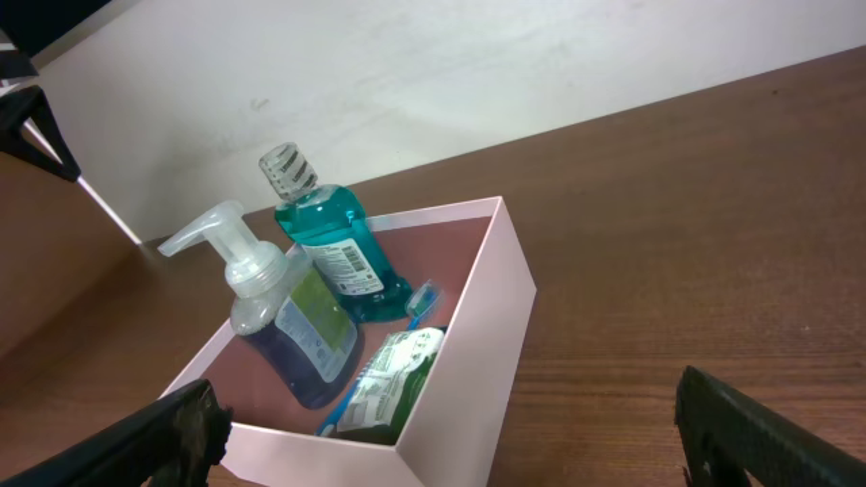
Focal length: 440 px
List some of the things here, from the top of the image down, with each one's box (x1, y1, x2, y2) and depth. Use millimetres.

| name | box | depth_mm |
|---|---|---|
| teal mouthwash bottle | [260, 143, 411, 323] | 335 |
| pink box | [164, 198, 536, 487] | 348 |
| soap dispenser bottle | [158, 202, 363, 409] | 308 |
| blue toothbrush | [315, 280, 442, 436] | 377 |
| green and white packet | [337, 327, 444, 433] | 284 |

